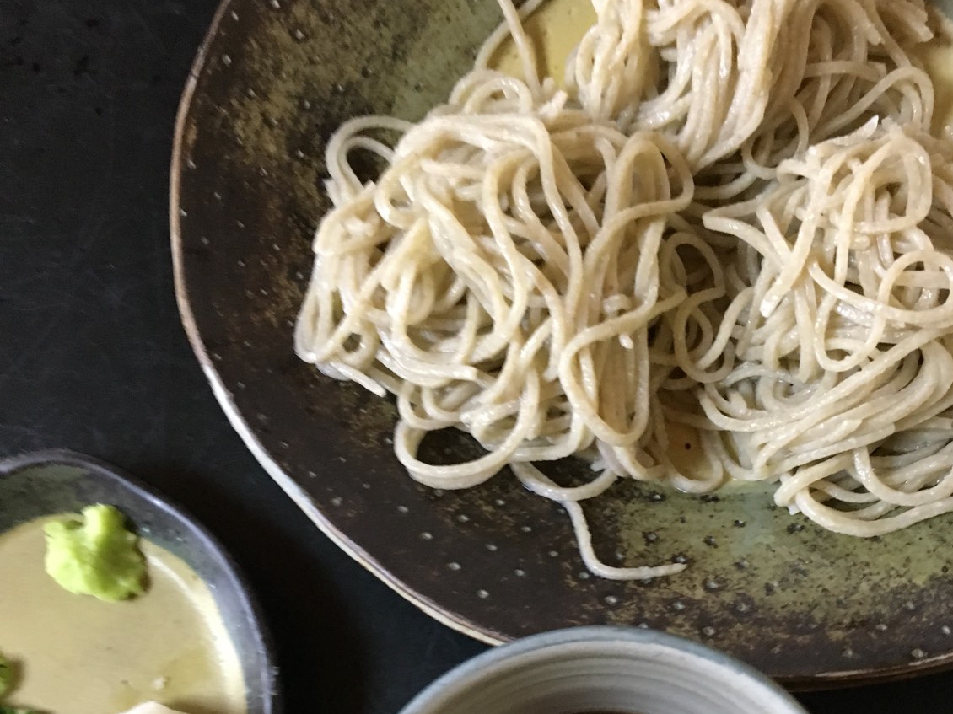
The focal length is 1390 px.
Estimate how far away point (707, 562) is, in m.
0.25
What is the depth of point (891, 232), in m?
0.26
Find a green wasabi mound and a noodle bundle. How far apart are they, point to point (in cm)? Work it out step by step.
Green wasabi mound: pixel (94, 555), depth ~ 25.8 cm
Noodle bundle: pixel (502, 281), depth ~ 26.3 cm
Offset in the image plane ~ 9.1 cm
Depth offset = 26.3 - 25.8 = 0.5 cm
Distance = sqrt(offset in the image plane**2 + depth offset**2) = sqrt(9.1**2 + 0.5**2) = 9.1 cm
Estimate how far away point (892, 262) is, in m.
0.26
